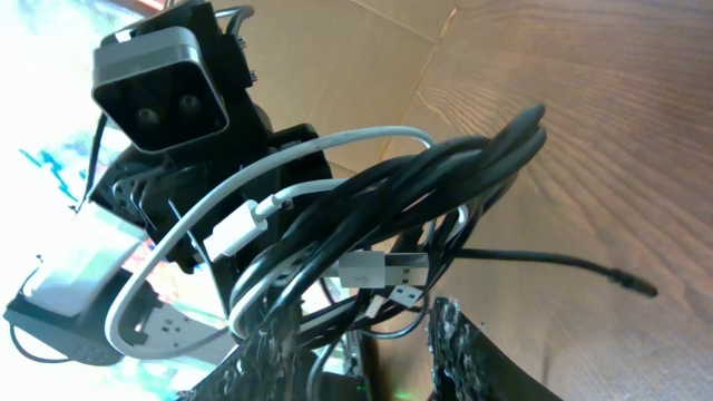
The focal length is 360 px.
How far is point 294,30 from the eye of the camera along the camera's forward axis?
0.836 metres

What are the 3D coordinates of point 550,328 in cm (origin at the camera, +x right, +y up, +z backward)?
(17.9, -11.7, -32.4)

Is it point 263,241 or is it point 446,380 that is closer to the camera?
point 446,380

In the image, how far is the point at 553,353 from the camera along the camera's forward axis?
314 millimetres

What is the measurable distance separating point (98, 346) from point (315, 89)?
0.702m

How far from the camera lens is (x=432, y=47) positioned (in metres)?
0.878

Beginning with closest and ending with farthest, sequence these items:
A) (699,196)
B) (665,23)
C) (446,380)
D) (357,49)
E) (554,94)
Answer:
(446,380) < (699,196) < (665,23) < (554,94) < (357,49)

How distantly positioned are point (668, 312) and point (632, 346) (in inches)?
1.38

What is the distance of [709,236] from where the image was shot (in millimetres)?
238

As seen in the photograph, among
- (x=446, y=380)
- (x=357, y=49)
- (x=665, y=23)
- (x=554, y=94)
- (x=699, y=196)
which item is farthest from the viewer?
(x=357, y=49)

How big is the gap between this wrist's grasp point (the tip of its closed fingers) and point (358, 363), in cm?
56.9

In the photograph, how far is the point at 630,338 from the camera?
261mm

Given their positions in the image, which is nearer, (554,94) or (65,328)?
(65,328)

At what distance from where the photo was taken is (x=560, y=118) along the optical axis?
1.318ft

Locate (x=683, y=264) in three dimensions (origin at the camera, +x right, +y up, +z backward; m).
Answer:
(0.227, -0.045, -0.246)

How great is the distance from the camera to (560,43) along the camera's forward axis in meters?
0.445

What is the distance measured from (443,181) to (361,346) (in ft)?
1.984

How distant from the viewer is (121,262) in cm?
30.3

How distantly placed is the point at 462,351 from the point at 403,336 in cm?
52.9

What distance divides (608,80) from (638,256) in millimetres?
187

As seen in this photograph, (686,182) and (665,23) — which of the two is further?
(665,23)

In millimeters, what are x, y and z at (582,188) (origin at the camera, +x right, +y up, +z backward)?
(219, 10, -343)

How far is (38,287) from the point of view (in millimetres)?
317

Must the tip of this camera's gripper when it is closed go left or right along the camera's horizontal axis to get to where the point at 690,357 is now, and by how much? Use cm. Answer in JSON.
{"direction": "right", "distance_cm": 21.2}

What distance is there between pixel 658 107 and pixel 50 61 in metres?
1.258

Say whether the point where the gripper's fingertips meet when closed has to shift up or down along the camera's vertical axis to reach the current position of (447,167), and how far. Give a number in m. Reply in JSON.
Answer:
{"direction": "up", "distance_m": 0.042}

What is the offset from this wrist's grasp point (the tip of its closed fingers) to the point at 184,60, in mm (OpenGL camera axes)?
(-62, 86, -38)
